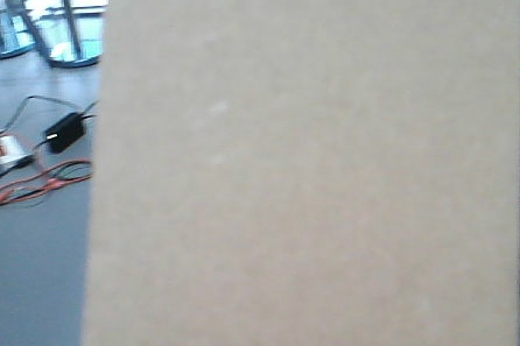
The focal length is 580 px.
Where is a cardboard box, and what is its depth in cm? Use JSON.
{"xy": [301, 183], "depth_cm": 7.5}
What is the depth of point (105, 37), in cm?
7.5
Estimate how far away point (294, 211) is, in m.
0.074
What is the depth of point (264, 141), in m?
0.075
